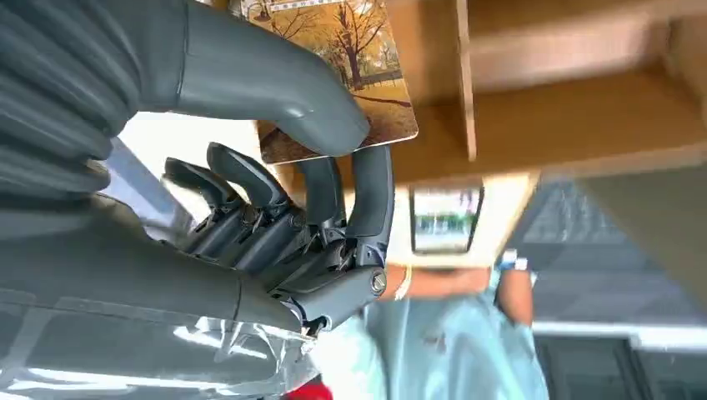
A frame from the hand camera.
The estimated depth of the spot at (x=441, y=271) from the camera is 0.59 m.
